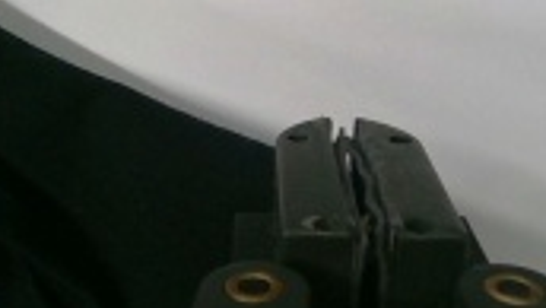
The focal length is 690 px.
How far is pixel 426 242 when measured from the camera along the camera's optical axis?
77 mm

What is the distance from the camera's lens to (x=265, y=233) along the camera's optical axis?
9.3 cm

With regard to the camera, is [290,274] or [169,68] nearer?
[290,274]

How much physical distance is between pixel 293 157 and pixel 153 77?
0.428 feet

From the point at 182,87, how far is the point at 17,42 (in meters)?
0.056

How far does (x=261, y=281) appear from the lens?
74 millimetres

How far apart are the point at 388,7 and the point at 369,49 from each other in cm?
1.5

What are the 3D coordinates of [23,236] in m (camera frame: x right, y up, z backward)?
(-0.068, -0.022, -0.190)

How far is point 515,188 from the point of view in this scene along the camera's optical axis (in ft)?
0.564

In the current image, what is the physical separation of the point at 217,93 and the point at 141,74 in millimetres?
29

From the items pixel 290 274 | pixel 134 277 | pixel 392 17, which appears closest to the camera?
pixel 290 274

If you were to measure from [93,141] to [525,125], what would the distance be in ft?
0.393

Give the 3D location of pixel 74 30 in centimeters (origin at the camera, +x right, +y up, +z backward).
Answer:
(-6.9, 4.3, -23.7)

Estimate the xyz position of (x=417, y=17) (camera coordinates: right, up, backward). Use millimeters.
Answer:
(43, 40, -202)

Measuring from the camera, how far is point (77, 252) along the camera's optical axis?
0.188 m

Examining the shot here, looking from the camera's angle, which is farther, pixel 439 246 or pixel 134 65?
pixel 134 65

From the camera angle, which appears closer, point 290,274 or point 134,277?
point 290,274

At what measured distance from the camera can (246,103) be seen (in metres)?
0.205

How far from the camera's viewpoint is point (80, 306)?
180 mm

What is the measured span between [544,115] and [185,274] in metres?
0.102

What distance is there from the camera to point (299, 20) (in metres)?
0.213

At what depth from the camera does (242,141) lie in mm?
192

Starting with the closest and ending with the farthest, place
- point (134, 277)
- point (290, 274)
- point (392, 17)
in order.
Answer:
1. point (290, 274)
2. point (134, 277)
3. point (392, 17)
